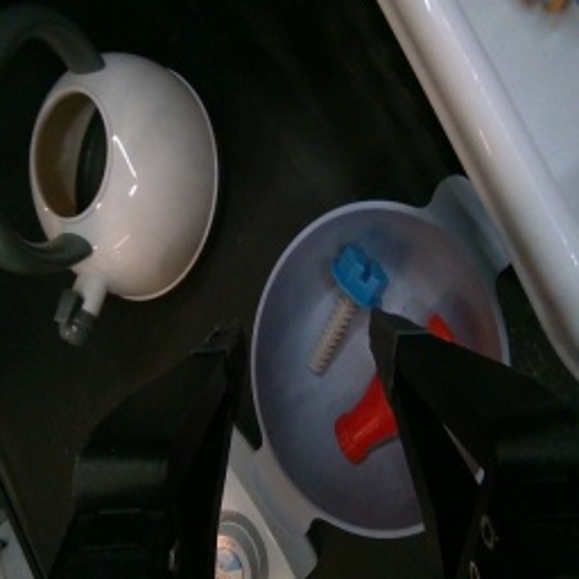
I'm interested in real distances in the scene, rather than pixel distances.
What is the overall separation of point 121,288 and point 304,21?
0.579 ft

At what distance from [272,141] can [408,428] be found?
0.171 meters

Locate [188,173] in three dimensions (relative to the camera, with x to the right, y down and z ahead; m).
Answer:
(-0.062, -0.052, 0.213)

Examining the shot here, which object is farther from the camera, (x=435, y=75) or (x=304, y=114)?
(x=304, y=114)

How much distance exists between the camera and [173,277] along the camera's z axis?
0.234 m

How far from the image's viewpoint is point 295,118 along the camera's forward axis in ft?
0.766

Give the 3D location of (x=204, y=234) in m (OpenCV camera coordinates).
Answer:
(-0.057, -0.026, 0.232)

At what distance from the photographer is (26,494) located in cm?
28.8

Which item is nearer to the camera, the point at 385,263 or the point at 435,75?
the point at 435,75

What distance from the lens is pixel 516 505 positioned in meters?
0.069

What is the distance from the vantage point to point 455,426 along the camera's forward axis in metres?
0.085

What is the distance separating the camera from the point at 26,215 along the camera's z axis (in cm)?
29.9

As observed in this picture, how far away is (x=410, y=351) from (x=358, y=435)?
0.103m

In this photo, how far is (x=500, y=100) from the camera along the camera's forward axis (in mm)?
103

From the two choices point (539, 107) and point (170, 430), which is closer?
point (170, 430)

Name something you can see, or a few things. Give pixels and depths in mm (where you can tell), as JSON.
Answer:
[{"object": "shallow white bowl", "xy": [295, 261]}, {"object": "white kettle", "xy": [121, 148], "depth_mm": 192}, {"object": "blue screw", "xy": [356, 279], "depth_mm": 188}]

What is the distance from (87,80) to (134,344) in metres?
0.136

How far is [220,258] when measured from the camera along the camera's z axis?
24.5 centimetres
